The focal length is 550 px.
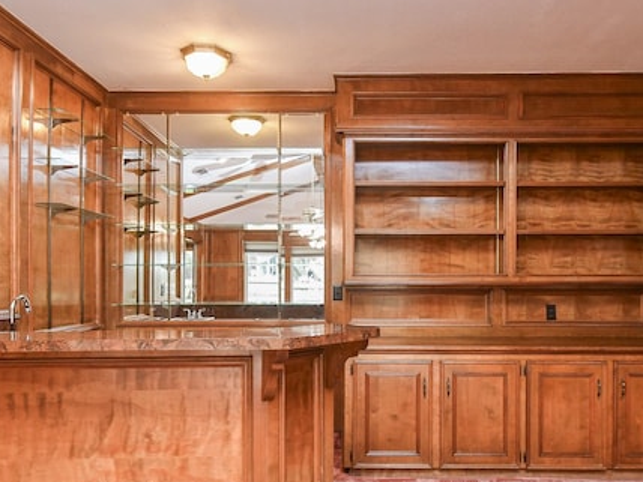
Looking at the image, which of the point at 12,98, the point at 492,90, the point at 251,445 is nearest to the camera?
the point at 251,445

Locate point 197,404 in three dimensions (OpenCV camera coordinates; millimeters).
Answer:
(-492, 655, 2218)

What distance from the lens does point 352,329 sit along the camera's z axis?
2.22 metres

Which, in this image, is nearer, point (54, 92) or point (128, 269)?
point (54, 92)

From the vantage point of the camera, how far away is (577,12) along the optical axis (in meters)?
2.80

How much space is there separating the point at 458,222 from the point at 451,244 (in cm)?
16

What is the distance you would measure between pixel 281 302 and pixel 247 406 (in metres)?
1.88

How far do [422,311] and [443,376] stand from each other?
65cm

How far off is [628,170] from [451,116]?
1344 millimetres

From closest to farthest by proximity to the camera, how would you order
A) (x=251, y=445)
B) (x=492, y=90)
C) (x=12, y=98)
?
1. (x=251, y=445)
2. (x=12, y=98)
3. (x=492, y=90)

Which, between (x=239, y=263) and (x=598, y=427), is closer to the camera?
(x=598, y=427)

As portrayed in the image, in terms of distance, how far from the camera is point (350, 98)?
374cm

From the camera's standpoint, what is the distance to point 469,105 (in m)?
3.69

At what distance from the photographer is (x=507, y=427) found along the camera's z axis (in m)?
3.26

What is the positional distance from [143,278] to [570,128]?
3.17 m

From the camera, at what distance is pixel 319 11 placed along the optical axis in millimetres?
2876

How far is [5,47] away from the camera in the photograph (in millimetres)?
3035

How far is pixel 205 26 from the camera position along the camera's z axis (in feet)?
10.2

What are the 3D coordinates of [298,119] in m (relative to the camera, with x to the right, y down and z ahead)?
(-0.16, -0.88, 4.13)

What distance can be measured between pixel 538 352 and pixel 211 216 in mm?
2464

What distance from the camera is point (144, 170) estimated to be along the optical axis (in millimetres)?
4234

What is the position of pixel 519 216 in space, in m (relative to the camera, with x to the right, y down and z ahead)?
(1.39, -0.17, 3.83)

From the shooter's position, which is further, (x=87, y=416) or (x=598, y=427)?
(x=598, y=427)
